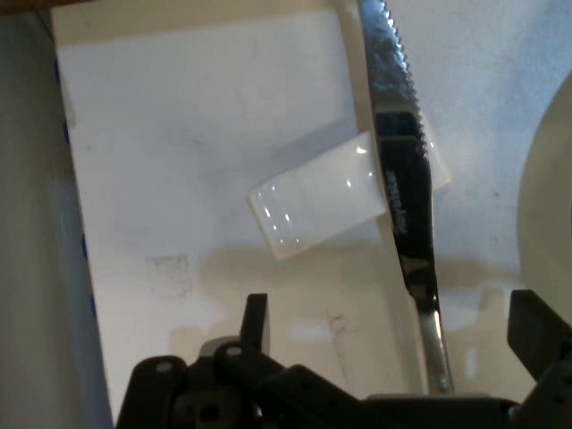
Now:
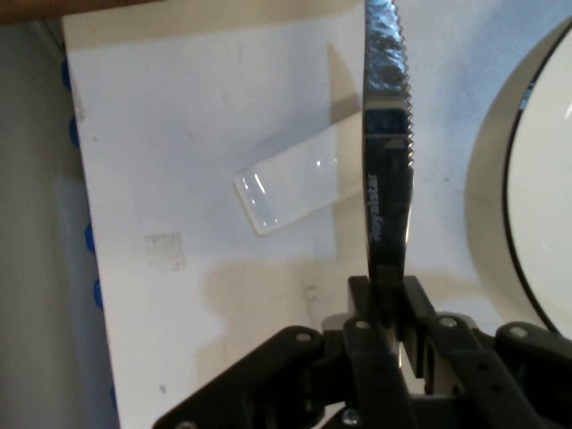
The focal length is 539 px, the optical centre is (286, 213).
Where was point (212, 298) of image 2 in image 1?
[224, 328]
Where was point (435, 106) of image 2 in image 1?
[483, 109]
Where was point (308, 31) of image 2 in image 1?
[333, 23]
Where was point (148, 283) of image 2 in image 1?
[152, 311]
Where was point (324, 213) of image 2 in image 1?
[353, 232]
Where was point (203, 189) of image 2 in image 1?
[212, 205]
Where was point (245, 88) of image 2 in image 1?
[260, 90]
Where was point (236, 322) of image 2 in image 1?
hidden
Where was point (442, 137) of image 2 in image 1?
[491, 144]
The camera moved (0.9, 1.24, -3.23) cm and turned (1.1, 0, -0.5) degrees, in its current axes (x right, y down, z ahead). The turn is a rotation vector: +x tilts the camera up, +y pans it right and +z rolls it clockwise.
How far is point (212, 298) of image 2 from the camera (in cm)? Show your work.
In image 1: (224, 328)
Lens distortion: small
Corrected for the turn = (224, 328) rotated by (-1.1, 0, 0.5) degrees = (223, 338)
Shift in y = 338 − 298 = 40 px
Pixels from centre = 338 − 213 = 125 px
Depth = (focal length × move down − pixels from centre × move ahead) / shift = (539 × 1.24 − 125 × (-3.23)) / 40 = (668.36 − (-403.75)) / 40 = 1072.11 / 40 = 26.8 cm
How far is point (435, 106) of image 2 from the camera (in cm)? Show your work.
In image 1: (483, 109)
Lens distortion: small
Corrected for the turn = (483, 109) rotated by (-1.1, 0, 0.5) degrees = (483, 121)
Shift in x = 483 − 435 = 48 px
Pixels from centre = 483 − 286 = 197 px
Depth = (focal length × move right − pixels from centre × move ahead) / shift = (539 × 0.9 − 197 × (-3.23)) / 48 = (485.1 − (-636.31)) / 48 = 1121.41 / 48 = 23.4 cm
